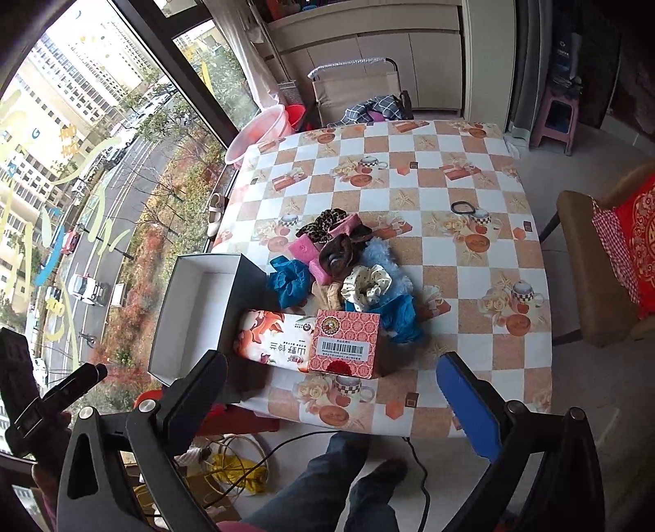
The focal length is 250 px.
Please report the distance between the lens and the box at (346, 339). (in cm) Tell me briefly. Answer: Measured from the camera, the box at (346, 339) is 29.0 cm away.
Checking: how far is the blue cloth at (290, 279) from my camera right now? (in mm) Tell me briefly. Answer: From the lens, the blue cloth at (290, 279) is about 470 mm away.
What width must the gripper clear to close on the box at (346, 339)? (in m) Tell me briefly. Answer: Measured across, the box at (346, 339) comes to 0.080 m.
